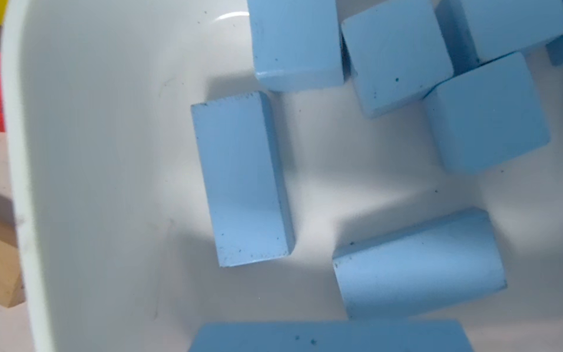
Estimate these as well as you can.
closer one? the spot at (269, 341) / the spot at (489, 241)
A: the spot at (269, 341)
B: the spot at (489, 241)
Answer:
A
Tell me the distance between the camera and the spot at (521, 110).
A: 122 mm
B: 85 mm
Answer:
A
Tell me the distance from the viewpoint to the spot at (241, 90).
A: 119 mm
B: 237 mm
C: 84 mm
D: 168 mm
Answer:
D
